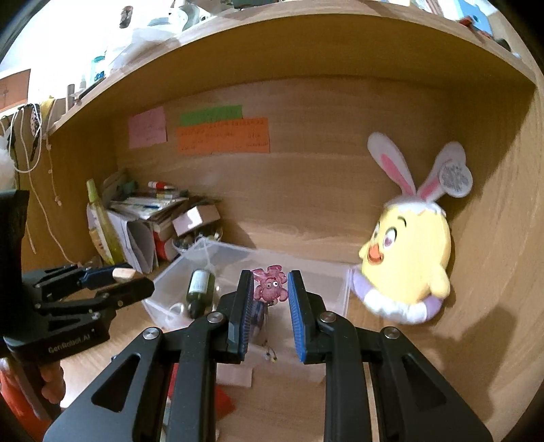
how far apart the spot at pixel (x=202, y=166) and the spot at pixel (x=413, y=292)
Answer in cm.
43.1cm
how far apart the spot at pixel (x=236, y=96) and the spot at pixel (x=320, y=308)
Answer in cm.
36.7cm
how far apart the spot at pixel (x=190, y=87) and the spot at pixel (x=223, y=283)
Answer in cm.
35.3cm
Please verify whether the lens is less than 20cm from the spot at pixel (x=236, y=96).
no
